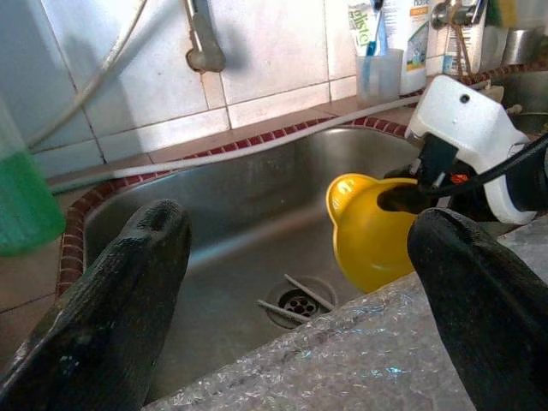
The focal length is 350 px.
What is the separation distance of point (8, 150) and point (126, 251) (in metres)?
0.277

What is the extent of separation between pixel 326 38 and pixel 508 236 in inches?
18.45

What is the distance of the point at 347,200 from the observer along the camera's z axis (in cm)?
28.9

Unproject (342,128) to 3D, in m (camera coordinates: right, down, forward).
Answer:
(0.100, -0.115, 0.509)

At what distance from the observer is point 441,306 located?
8.3 cm

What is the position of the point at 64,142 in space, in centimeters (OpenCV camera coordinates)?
(-27.5, -8.2, 44.4)

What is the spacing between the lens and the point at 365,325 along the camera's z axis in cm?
16.7

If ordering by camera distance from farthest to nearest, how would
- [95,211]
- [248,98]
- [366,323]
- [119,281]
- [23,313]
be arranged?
1. [248,98]
2. [95,211]
3. [23,313]
4. [366,323]
5. [119,281]

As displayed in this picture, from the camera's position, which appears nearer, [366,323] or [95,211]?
[366,323]

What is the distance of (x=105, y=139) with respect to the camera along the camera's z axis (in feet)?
1.524

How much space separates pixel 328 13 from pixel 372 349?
544 mm

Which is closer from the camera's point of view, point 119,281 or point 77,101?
point 119,281

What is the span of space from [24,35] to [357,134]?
43.1cm

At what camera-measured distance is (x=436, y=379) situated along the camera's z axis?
0.142 meters

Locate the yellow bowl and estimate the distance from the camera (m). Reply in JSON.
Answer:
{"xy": [372, 226], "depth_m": 0.284}

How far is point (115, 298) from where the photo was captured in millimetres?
62

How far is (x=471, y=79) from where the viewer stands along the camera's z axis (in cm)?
63.7

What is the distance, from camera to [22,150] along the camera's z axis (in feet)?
0.929
